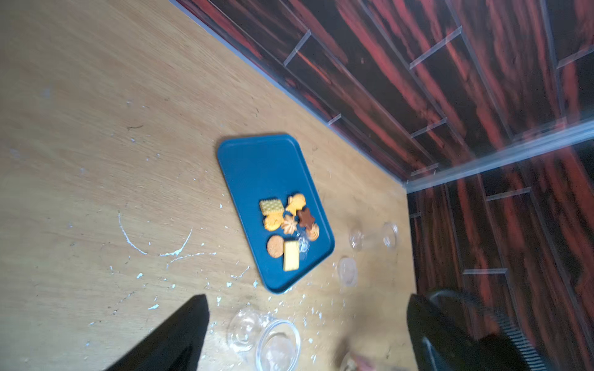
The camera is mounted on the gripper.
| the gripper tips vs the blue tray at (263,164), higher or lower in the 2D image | lower |
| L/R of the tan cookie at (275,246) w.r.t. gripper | left |
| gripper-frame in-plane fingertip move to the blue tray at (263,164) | left 9.2 centimeters / down 8.0 centimeters |
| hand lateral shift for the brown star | right 0.6 centimeters |
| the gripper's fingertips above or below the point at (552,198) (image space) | below |
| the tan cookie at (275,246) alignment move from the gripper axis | left 5.8 centimeters / down 20.5 centimeters |
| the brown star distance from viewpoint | 48.6 centimeters |
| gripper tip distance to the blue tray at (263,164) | 40.0 centimeters |
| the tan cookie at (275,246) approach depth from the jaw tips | 26.7 centimeters |
